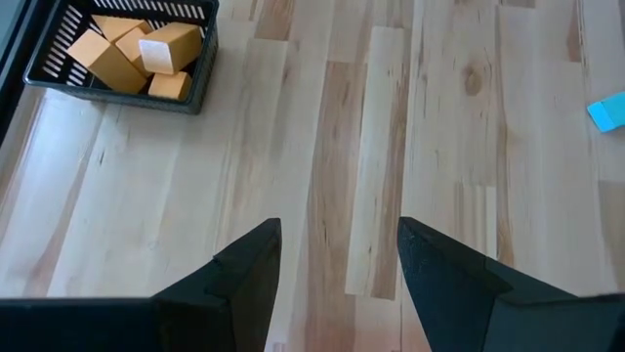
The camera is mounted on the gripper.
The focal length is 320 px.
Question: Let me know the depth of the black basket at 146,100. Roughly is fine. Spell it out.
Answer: Twenty-eight centimetres.

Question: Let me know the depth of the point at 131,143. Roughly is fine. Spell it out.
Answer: Thirty-two centimetres.

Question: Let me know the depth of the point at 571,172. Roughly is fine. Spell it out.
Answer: Thirty centimetres.

